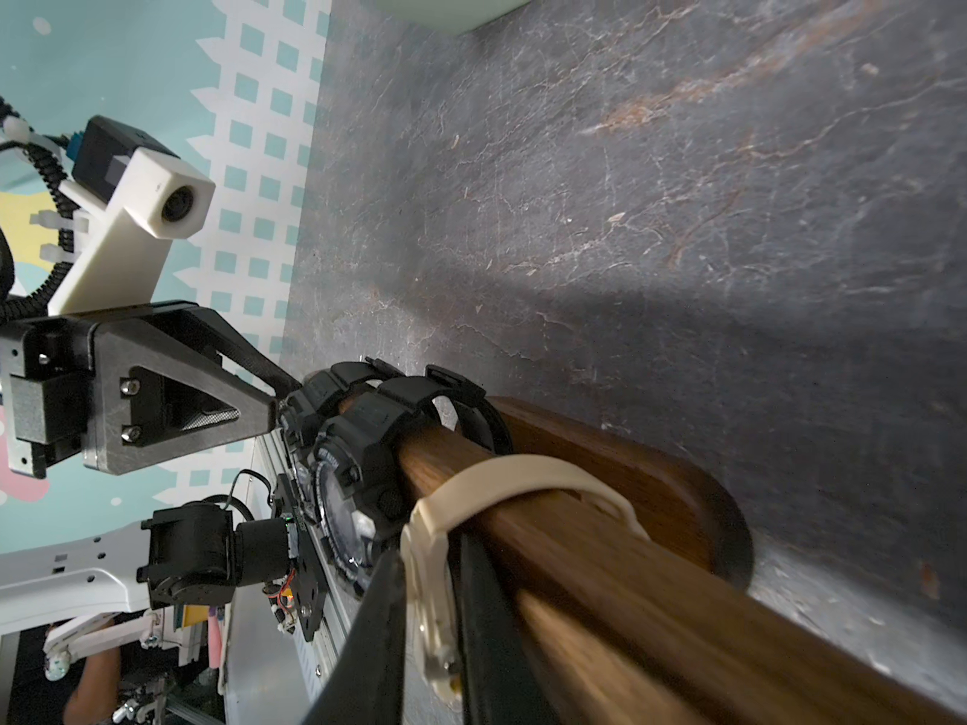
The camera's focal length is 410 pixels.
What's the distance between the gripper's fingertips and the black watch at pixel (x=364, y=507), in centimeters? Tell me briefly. About 3.4 cm from the black watch at pixel (x=364, y=507).
